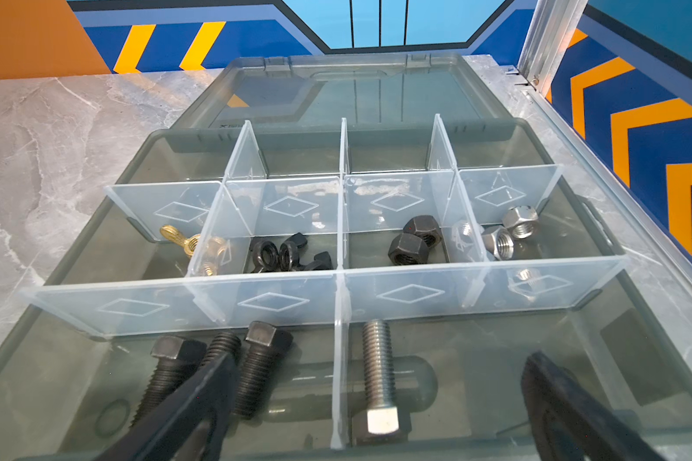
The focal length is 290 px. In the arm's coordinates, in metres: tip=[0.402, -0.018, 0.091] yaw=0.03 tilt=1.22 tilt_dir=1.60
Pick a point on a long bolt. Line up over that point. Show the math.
Long bolt: pixel (376, 363)
Where the gripper would land: (381, 408)
Error right in the image ≈ -0.002 m
Error up in the image ≈ 0.020 m
Image right, in the arm's axes = (cos(yaw), sin(yaw)) = (cos(0.03), sin(0.03)) = (1.000, 0.030)
Image up, in the arm's axes = (-sin(yaw), cos(yaw)) = (-0.030, 1.000)
Move = error right × image right + error up × image up = -0.002 × (1.000, 0.030) + 0.020 × (-0.030, 1.000) = (-0.003, 0.020) m
Target = tip + move = (0.402, -0.018) + (-0.003, 0.020) = (0.399, 0.002) m
Distance to move = √((-0.003)² + 0.020²) = 0.02022 m
Already lined up (within 0.02 m)? 0.02022 ≥ 0.02, so no
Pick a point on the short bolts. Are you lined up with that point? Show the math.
Short bolts: pixel (260, 368)
Where the gripper would land: (381, 408)
Error right in the image ≈ -0.064 m
Error up in the image ≈ 0.017 m
Image right, in the arm's axes = (cos(yaw), sin(yaw)) = (cos(0.03), sin(0.03)) = (1.000, 0.030)
Image up, in the arm's axes = (-sin(yaw), cos(yaw)) = (-0.030, 1.000)
Move = error right × image right + error up × image up = -0.064 × (1.000, 0.030) + 0.017 × (-0.030, 1.000) = (-0.065, 0.015) m
Target = tip + move = (0.402, -0.018) + (-0.065, 0.015) = (0.337, -0.003) m
Distance to move = √((-0.065)² + 0.015²) = 0.067 m
Lined up (within 0.02 m)? 0.067 ≥ 0.02, so no
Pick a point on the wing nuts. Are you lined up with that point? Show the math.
Wing nuts: pixel (180, 237)
Where the gripper would land: (381, 408)
Error right in the image ≈ -0.141 m
Error up in the image ≈ 0.094 m
Image right, in the arm's axes = (cos(yaw), sin(yaw)) = (cos(0.03), sin(0.03)) = (1.000, 0.030)
Image up, in the arm's axes = (-sin(yaw), cos(yaw)) = (-0.030, 1.000)
Move = error right × image right + error up × image up = -0.141 × (1.000, 0.030) + 0.094 × (-0.030, 1.000) = (-0.144, 0.090) m
Target = tip + move = (0.402, -0.018) + (-0.144, 0.090) = (0.258, 0.072) m
Distance to move = √((-0.144)² + 0.090²) = 0.170 m
Lined up (within 0.02 m)? 0.170 ≥ 0.02, so no
